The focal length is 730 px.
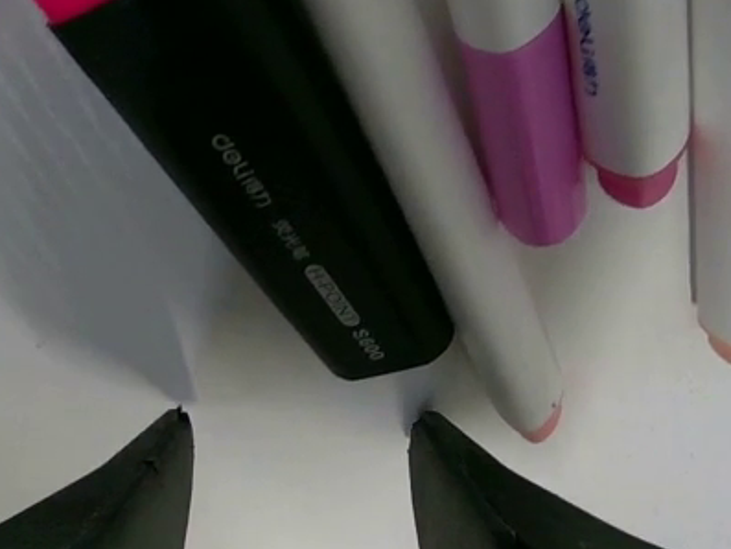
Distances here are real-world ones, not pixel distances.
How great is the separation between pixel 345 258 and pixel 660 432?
76 millimetres

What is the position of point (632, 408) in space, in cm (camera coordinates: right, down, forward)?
(4.9, 2.5, 13.6)

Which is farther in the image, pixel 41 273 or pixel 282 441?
pixel 282 441

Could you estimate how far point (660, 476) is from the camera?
0.490 feet

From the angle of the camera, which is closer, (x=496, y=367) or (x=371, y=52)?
(x=371, y=52)

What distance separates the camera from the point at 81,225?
0.119m

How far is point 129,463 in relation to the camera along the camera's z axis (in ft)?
0.359

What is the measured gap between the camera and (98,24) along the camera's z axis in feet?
0.266

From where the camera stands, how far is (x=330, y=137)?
9.5cm

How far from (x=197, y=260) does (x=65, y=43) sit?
4.6 cm

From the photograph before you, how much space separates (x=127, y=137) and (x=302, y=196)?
0.099 ft

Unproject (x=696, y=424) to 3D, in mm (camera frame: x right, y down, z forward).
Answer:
(62, 28, 138)

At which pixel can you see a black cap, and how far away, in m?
(264, 223), 0.101 m

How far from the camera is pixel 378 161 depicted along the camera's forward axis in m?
0.101

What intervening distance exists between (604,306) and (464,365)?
0.088ft

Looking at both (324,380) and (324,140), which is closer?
(324,140)

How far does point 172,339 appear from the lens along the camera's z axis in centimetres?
13.6

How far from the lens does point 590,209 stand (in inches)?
4.23
